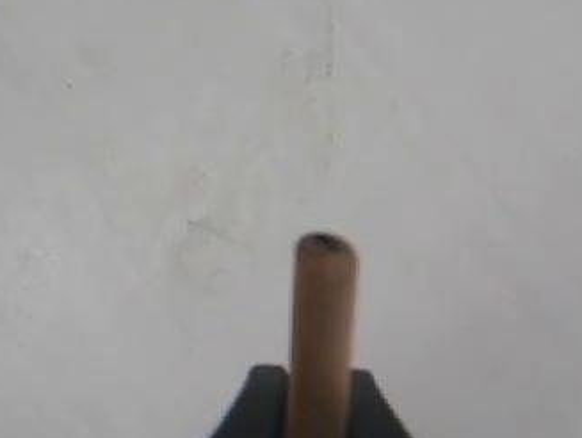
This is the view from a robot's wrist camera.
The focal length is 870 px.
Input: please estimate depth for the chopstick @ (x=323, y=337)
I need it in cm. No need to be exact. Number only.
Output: 10
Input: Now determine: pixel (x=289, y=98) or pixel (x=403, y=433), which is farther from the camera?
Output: pixel (x=289, y=98)
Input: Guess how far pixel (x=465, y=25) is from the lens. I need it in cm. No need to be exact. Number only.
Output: 26
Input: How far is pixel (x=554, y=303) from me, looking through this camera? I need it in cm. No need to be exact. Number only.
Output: 25
